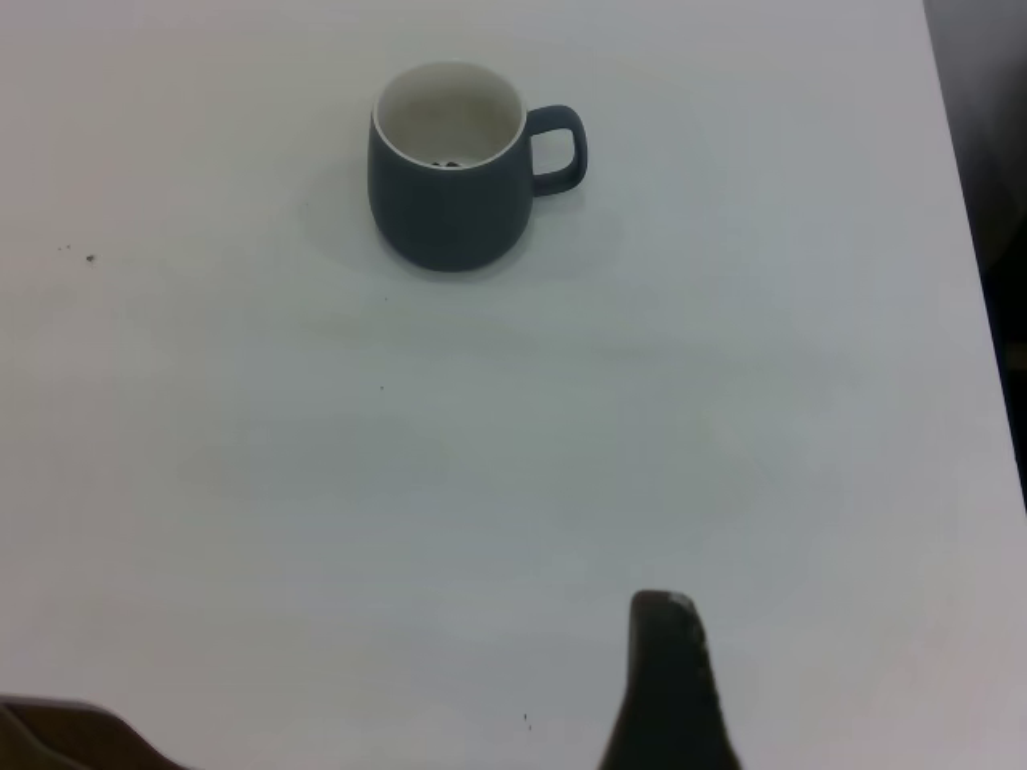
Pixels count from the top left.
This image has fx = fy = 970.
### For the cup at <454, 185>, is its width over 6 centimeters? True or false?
True.

